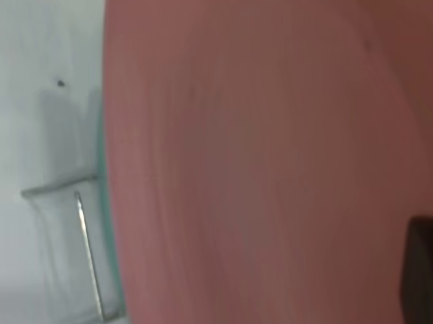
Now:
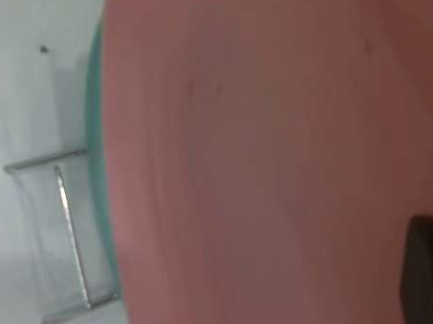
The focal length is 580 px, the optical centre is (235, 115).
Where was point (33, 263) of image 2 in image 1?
[47, 282]
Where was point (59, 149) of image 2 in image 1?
[72, 175]
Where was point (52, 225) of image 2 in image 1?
[64, 246]
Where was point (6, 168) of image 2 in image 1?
[22, 193]
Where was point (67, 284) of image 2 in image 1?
[78, 302]
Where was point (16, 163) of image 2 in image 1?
[32, 189]
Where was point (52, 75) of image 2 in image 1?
[65, 107]
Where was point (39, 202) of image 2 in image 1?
[53, 225]
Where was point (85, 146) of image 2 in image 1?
[96, 173]
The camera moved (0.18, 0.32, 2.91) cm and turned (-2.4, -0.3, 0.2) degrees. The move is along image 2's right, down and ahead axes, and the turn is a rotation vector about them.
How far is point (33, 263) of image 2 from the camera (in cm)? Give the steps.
Match in image 1: (47, 282)
Lens distortion: small
Without the rotation = (47, 282) rotated by (2.4, 0.3, -0.2) degrees = (53, 256)
Disparity in x = 53 - 33 = 20 px
Pixels from centre = 53 - 235 = -182 px
Depth = (focal length * move right - pixels from centre * move ahead) / disparity = (580 * 0.18 - (-182) * 2.91) / 20 = (104.4 - (-529.62)) / 20 = 634.02 / 20 = 31.7 cm
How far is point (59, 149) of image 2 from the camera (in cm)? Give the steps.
Match in image 1: (72, 175)
Lens distortion: small
Without the rotation = (72, 175) rotated by (2.4, 0.3, -0.2) degrees = (76, 151)
Disparity in x = 76 - 59 = 17 px
Pixels from centre = 76 - 235 = -159 px
Depth = (focal length * move right - pixels from centre * move ahead) / disparity = (580 * 0.18 - (-159) * 2.91) / 17 = (104.4 - (-462.69)) / 17 = 567.09 / 17 = 33.4 cm
